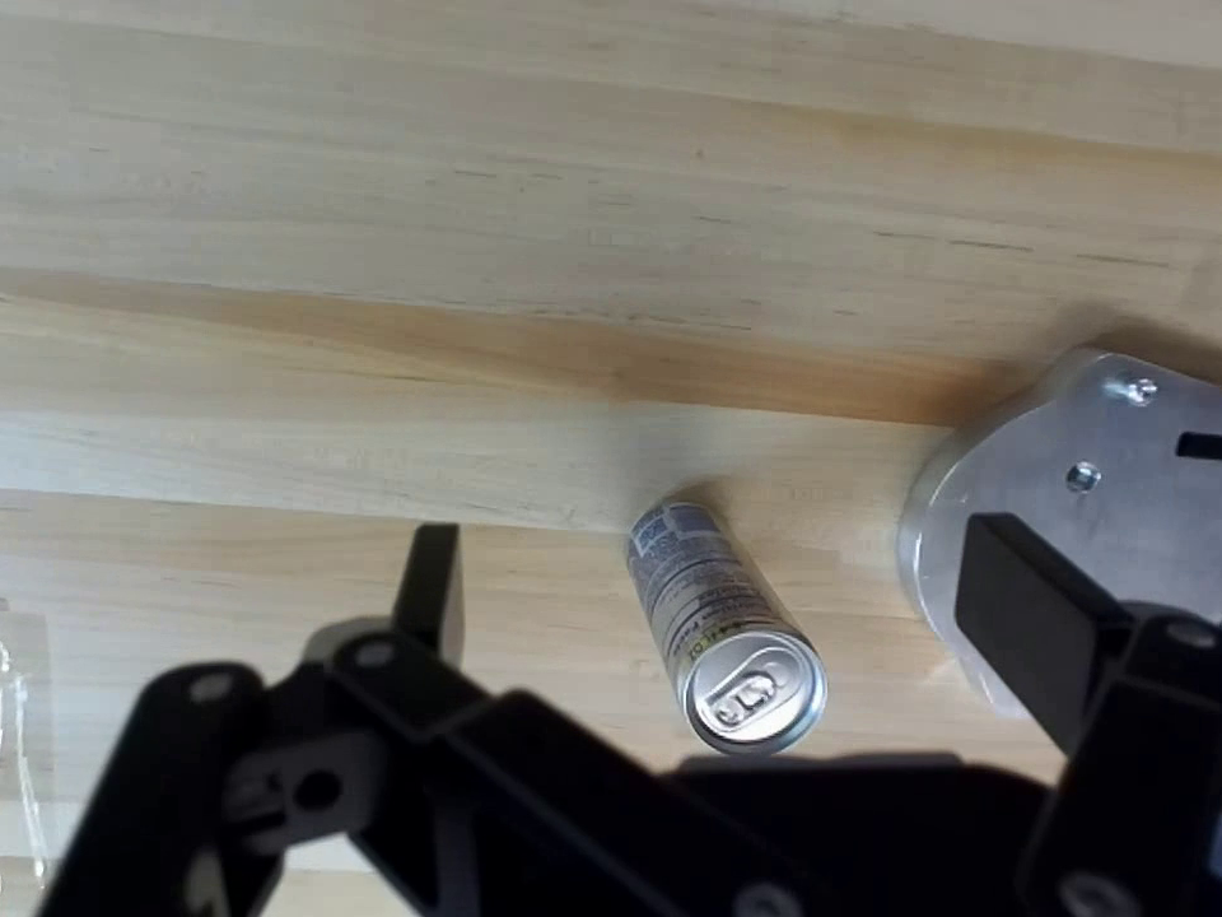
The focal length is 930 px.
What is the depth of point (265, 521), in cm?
44.9
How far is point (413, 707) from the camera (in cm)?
10.5
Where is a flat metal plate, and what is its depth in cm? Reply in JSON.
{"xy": [1157, 529], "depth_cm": 44.9}
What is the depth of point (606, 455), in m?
0.45
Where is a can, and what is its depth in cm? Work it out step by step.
Position in the image: (709, 604)
Endpoints: (665, 666), (772, 589)
Size in the image = √((772 - 665)² + (666 - 589)²) = 132 px
Actual size ≈ 5.3 cm
Distance = focal length × actual size / size in the image = 930 × 5.3 / 132 = 37.3 cm
